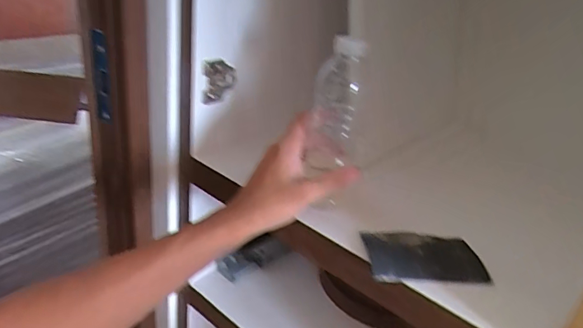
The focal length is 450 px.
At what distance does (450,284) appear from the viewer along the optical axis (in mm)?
414

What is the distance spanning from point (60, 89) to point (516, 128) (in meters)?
1.010

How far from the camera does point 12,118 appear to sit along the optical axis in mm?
1084

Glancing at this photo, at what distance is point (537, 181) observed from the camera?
0.865 meters

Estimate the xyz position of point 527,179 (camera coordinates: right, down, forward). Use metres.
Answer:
(0.459, 0.031, 0.865)

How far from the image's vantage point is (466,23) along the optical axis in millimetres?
791

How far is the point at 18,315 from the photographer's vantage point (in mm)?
369

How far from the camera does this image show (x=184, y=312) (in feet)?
2.292

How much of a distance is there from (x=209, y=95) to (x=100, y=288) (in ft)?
0.846

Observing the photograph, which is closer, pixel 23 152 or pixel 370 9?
pixel 370 9

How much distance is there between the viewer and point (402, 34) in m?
0.767

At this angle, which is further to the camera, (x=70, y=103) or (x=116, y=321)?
(x=70, y=103)

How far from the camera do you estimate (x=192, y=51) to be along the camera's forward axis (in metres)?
0.553

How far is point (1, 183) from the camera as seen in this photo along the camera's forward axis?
0.899 meters

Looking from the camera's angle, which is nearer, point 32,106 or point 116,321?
point 116,321

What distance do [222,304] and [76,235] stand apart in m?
0.594

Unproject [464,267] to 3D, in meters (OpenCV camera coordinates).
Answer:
(0.166, 0.099, 0.427)

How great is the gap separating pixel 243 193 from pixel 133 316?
6.05 inches

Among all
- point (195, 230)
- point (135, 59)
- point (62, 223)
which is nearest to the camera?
point (195, 230)

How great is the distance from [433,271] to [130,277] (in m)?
0.276

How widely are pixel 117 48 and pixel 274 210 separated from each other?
12.38 inches

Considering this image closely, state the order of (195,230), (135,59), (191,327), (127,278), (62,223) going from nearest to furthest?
(127,278), (195,230), (135,59), (191,327), (62,223)

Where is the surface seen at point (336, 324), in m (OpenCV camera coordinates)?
(0.063, 0.225, 0.622)
